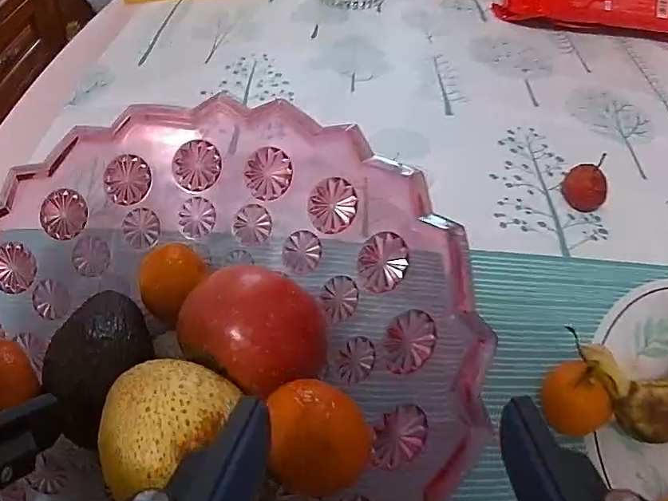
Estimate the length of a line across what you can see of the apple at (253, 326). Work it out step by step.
Real span ~ 6.4 cm
Opposite edges: (192, 289), (323, 370)
Span in the image = sqrt((323 - 192)**2 + (370 - 289)**2) = 154 px
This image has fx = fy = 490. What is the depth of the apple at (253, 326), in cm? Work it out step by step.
Depth = focal length * real span / span in the image = 490 * 6.4 / 154 = 20.4 cm
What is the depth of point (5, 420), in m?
0.099
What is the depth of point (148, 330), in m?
0.218
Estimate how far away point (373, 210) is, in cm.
23.6
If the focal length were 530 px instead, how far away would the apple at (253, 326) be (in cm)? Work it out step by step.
Depth = focal length * real span / span in the image = 530 * 6.4 / 154 = 22.0 cm
